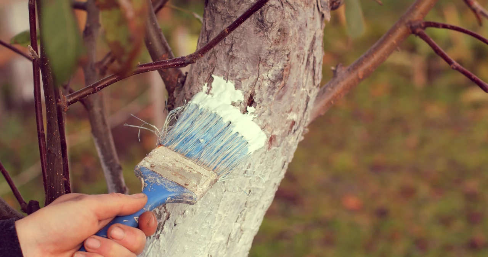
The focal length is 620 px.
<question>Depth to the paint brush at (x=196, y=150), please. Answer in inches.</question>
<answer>24.5</answer>
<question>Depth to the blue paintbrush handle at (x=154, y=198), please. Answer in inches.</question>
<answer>23.5</answer>
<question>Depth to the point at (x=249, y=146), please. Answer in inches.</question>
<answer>23.5</answer>
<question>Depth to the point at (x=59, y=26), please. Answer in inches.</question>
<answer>14.8</answer>
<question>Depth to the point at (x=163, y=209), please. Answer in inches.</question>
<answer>23.9</answer>
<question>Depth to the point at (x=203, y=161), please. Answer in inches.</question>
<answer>24.4</answer>
